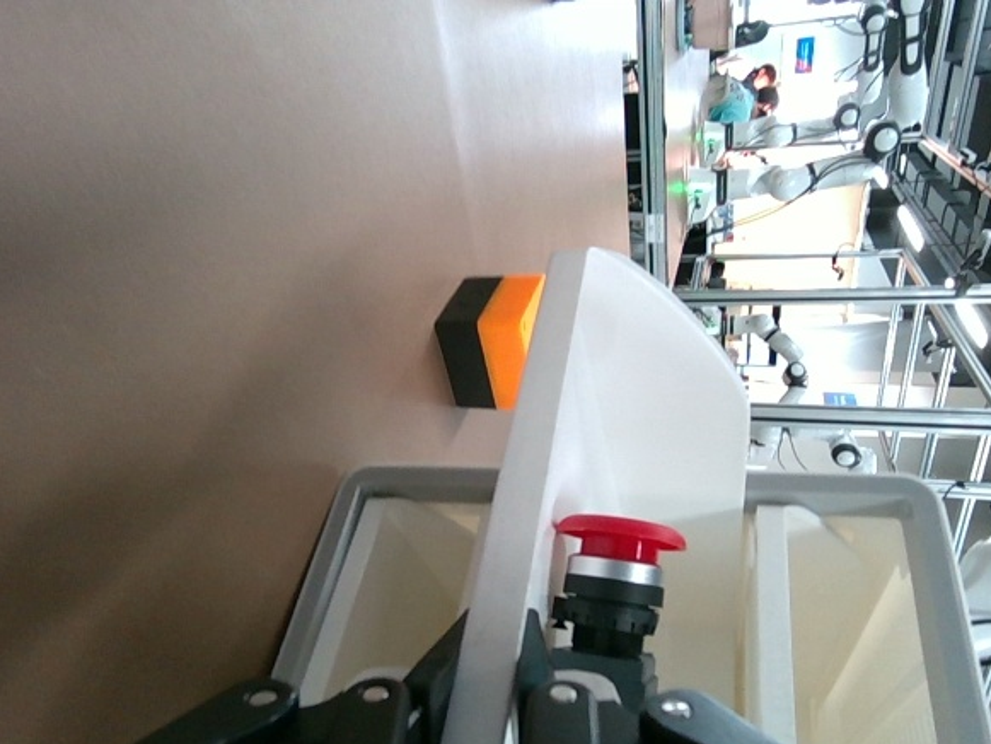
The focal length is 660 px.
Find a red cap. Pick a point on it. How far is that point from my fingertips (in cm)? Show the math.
Where the fingertips would meet: pixel (496, 666), depth ≈ 16.4 cm
Red cap: pixel (618, 538), depth ≈ 17.9 cm
Ahead = object depth - fingertip depth = 17.9 - 16.4 = 1.5 cm
Right of the fingertips ≈ 3.2 cm
Down from the fingertips ≈ -2.9 cm
Distance = sqrt(ahead^2 + right^2 + down^2) = sqrt(1.5^2 + 3.2^2 + (-2.9)^2) = 4.6 cm
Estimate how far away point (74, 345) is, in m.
0.208
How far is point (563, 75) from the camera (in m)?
0.768
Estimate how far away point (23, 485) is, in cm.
19.4
